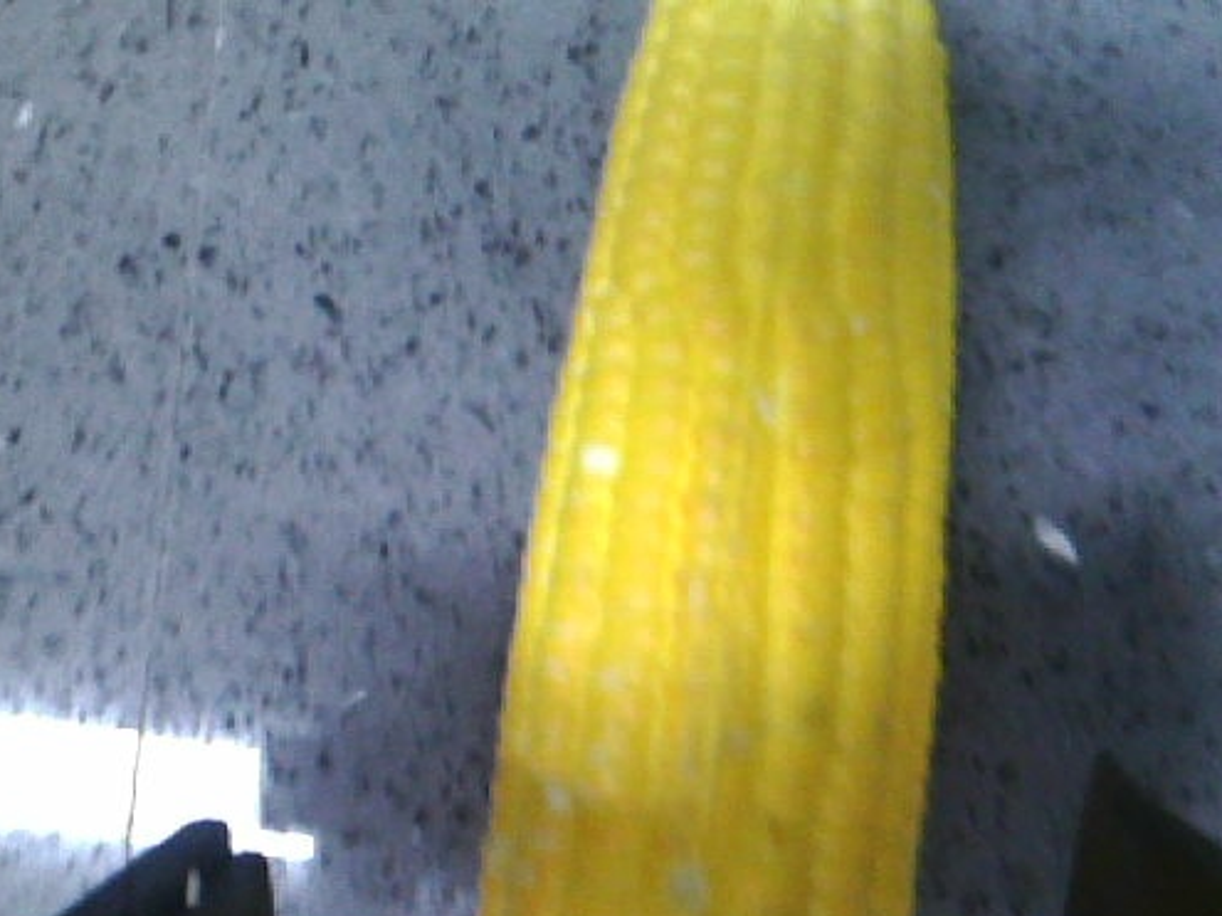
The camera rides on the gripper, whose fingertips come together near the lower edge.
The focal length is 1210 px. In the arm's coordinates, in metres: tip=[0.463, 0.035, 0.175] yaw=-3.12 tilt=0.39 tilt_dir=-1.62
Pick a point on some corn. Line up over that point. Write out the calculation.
Corn: at (712, 766)
Spot straight below the gripper: (670, 879)
Offset right in the image ≈ 0.005 m
Offset up in the image ≈ 0.011 m
Image right, in the arm's axes = (cos(yaw), sin(yaw)) = (cos(-3.12), sin(-3.12)) = (-1.000, -0.022)
Image up, in the arm's axes = (-sin(yaw), cos(yaw)) = (0.022, -1.000)
Move = offset right × image right + offset up × image up = 0.005 × (-1.000, -0.022) + 0.011 × (0.022, -1.000) = (-0.005, -0.011) m
Target = tip + move = (0.463, 0.035) + (-0.005, -0.011) = (0.458, 0.024) m
Length of the move = √((-0.005)² + (-0.011)²) = 0.012 m
Lined up before moving (within 0.02 m)? 0.012 < 0.02, so yes
